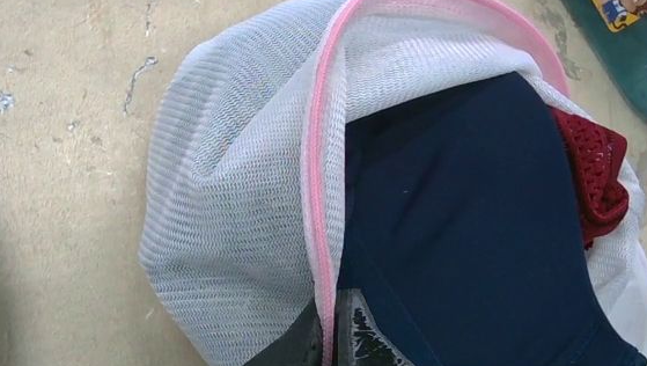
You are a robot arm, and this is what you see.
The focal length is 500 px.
lens-to-spot at (286, 102) distance: 14.8 cm
the spot at (601, 13) camera distance: 35.5 cm
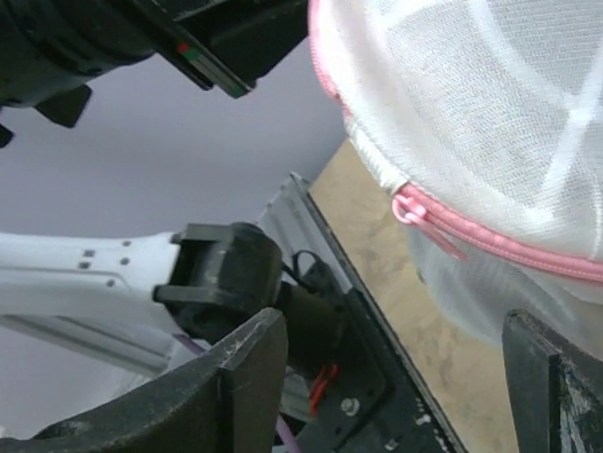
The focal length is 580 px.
lens-to-spot at (566, 190) distance: 13.0 cm
the spot at (379, 429) camera distance: 40.5 cm
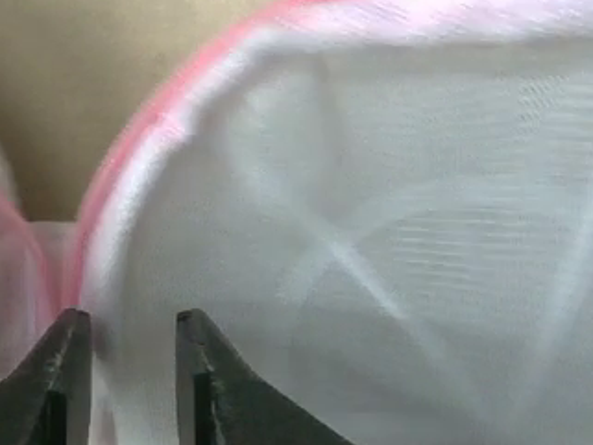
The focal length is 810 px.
lens-to-spot at (176, 10) distance: 16.2 cm
the spot at (145, 407) camera distance: 16.0 cm
